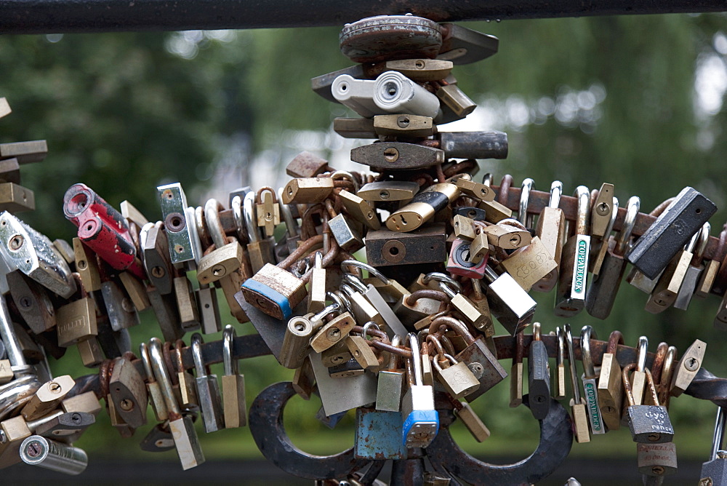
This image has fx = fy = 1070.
Question: Tell me the distance from the camera to the blue padlock at (419, 405). Use centimetres. A rough figure will do. Leave out the unit.
Answer: 65

Question: depth of the cylindrical lock at (53, 455)
Use centimetres. A rough figure will do. Leave out the unit.
Answer: 73

Question: Check whether the distance from the camera to the red padlock at (102, 228) exceeds 30 cm.
Answer: Yes.

Question: Using depth, how far is the small padlock at (647, 415) from the cylindrical lock at (53, 455) in centimetres? A rough figure will do. Leave out the unit.
Answer: 40

